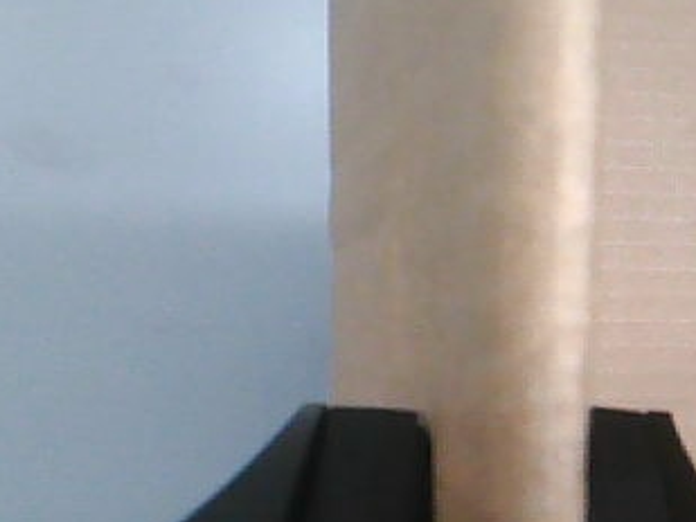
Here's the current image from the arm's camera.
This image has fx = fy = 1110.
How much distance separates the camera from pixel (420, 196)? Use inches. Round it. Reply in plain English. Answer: Along the camera's viewing axis, pixel (420, 196) is 5 inches out.
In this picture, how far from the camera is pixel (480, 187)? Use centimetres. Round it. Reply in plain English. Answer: Pixel (480, 187) appears at a camera distance of 10 centimetres.
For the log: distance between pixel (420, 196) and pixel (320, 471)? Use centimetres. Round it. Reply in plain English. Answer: A straight line from pixel (420, 196) to pixel (320, 471) would be 3 centimetres long.
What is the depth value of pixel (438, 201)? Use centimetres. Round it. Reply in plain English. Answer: Relative to the camera, pixel (438, 201) sits at a depth of 11 centimetres.
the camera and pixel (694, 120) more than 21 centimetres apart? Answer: Yes
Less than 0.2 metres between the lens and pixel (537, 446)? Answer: Yes
